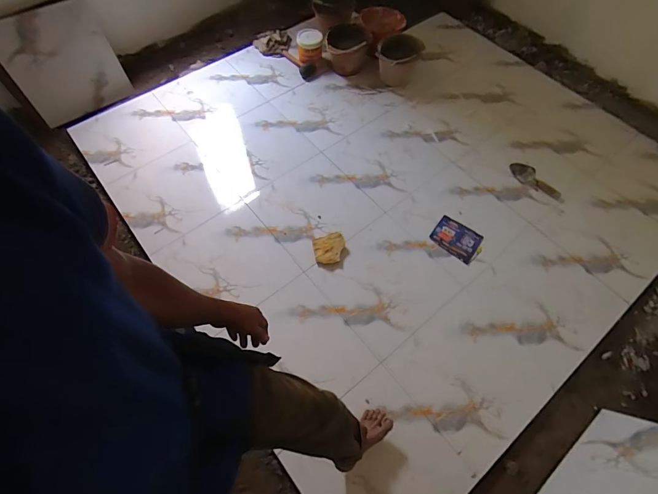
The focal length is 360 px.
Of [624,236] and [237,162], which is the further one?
[237,162]

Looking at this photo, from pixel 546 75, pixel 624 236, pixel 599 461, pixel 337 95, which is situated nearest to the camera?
pixel 599 461

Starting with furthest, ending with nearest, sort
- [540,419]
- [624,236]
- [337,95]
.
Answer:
[337,95]
[624,236]
[540,419]

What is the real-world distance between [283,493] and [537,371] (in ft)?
3.432

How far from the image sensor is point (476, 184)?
180.8 cm

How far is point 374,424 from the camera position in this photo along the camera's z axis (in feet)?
3.941

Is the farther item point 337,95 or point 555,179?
point 337,95

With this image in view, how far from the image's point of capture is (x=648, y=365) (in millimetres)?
1429

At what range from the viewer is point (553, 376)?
1.379m

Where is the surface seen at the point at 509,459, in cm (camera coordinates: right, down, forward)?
(66.0, 77.6, 130.2)

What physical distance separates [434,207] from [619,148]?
44.37 inches

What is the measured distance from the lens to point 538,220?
66.92 inches

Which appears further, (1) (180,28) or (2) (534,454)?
(1) (180,28)

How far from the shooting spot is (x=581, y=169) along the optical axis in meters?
1.852

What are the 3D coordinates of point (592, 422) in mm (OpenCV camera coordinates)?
(993, 660, 1342)

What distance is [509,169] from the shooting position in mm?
1856

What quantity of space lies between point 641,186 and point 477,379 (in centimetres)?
136.5

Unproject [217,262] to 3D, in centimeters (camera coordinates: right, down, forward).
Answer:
(-48.5, 6.8, 154.6)

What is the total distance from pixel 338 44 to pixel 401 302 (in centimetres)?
145.7

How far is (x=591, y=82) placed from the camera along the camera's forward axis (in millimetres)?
2242

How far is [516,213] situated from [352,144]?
0.901 metres

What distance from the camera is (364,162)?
1.863 metres

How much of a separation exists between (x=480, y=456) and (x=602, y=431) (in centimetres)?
46.1
